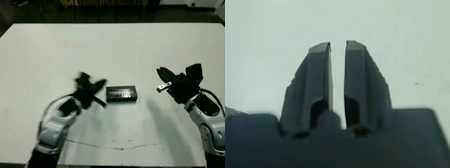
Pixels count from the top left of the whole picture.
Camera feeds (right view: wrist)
Operator: How far away does point (226, 1) sit from the point where this was shot? Give it in inches.
Robot: About 13.1 inches from the camera.
Operator: Depth estimate for point (240, 6), please. Give it in inches.
Robot: It's about 12.9 inches away.
Operator: How much is the distance from point (444, 51) to point (436, 55)? Give it in inches.
Robot: About 0.7 inches apart.
Operator: Depth of point (257, 68) from the viewer? Give it in inches.
Robot: 9.8 inches from the camera.
Operator: Can you estimate how far point (417, 41) is from point (226, 1)? Give it in inches.
Robot: About 10.6 inches, straight-line.
Operator: Say how far point (257, 68) is from point (240, 6). Give it in inches.
Robot: 5.2 inches
Operator: Give me the range from the camera to point (417, 41). Give it in inches.
Robot: The camera is 11.9 inches from point (417, 41).
